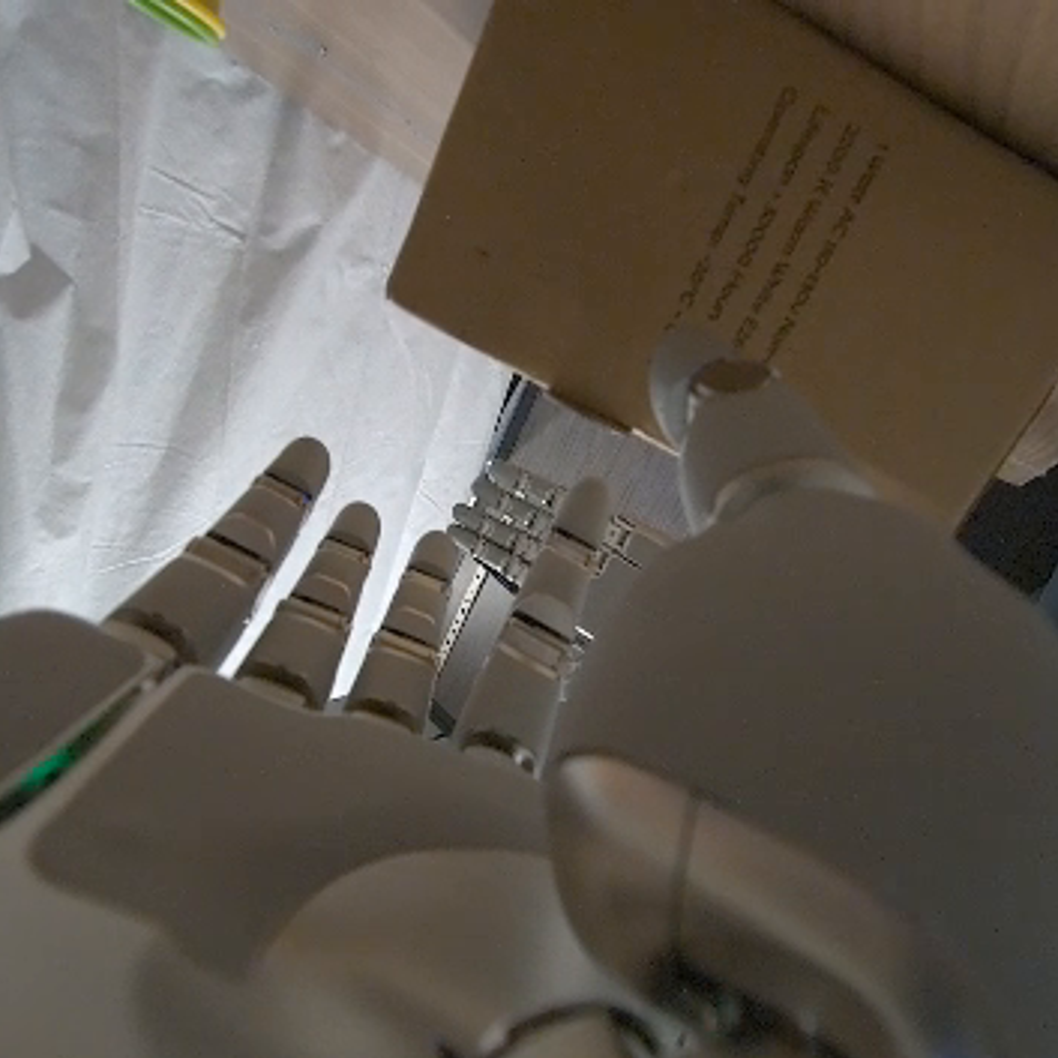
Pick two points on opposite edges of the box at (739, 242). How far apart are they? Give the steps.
True size: about 14.9 cm
Edge pixels: (465, 82), (1032, 413)
Size in pixels = sqrt((1032 - 465)^2 + (413 - 82)^2) = 657 px
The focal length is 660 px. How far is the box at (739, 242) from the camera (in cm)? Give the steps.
Depth = focal length * true size / size in pixels = 660 * 14.9 / 657 = 15.0 cm
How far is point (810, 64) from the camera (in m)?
0.14
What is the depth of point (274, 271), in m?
0.79
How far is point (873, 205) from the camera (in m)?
0.15
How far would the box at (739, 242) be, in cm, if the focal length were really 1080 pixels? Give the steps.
Depth = focal length * true size / size in pixels = 1080 * 14.9 / 657 = 24.5 cm
